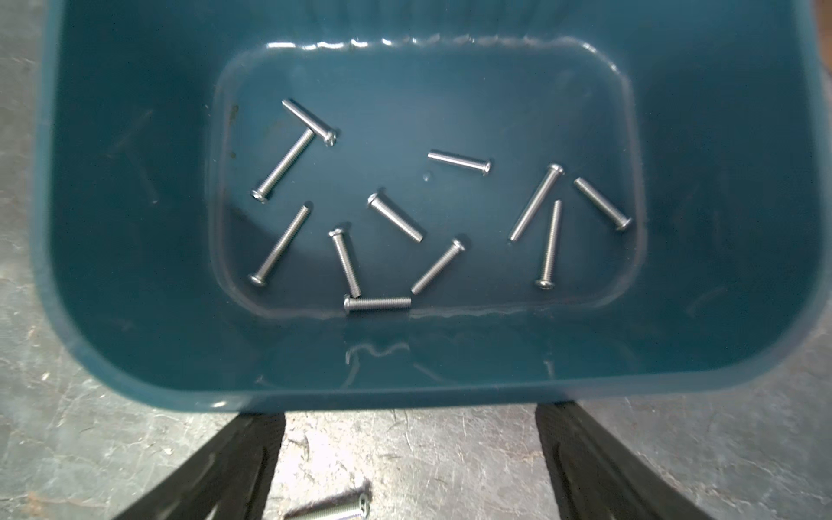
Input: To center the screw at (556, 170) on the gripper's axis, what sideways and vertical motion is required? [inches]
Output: right: 2.9 inches / up: 2.2 inches
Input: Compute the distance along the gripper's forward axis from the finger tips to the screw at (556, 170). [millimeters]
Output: 88 millimeters
